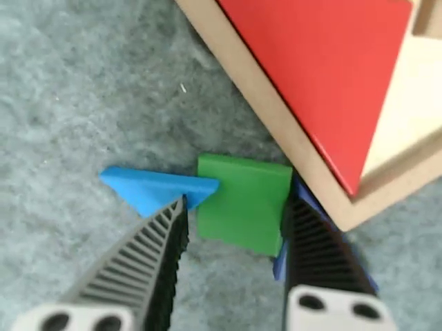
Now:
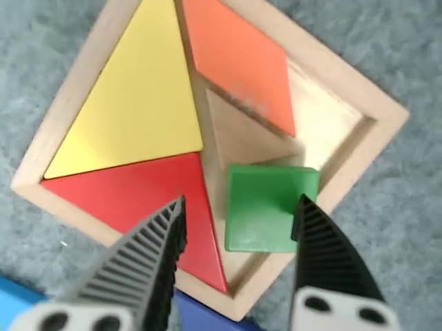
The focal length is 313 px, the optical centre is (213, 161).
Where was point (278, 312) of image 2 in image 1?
[375, 235]
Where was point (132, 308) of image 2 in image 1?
on the gripper
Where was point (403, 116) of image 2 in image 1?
out of view
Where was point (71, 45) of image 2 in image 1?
out of view
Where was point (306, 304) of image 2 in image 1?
on the gripper
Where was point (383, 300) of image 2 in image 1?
on the gripper
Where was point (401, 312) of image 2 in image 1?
out of view
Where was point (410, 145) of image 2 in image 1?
out of view
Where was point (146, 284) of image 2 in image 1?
on the gripper
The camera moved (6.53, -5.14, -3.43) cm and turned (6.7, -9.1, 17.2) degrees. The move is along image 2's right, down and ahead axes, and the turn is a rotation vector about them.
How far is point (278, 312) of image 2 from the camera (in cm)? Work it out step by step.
In image 1: (375, 235)
Lens distortion: small
With the camera's turn undone = (375, 235) rotated by (-6.7, 9.1, -17.2) degrees = (473, 218)
Disparity in x = 473 - 278 = 195 px
Pixels from centre = 473 - 213 = 260 px
Depth = (focal length * move right - pixels from centre * move ahead) / disparity = (313 * 6.53 - 260 * (-3.43)) / 195 = (2043.89 - (-891.8)) / 195 = 2935.69 / 195 = 15.1 cm
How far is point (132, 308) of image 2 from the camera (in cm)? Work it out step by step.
In image 1: it moves with the camera, so can't triangulate
Depth by eye: about 7.5 cm
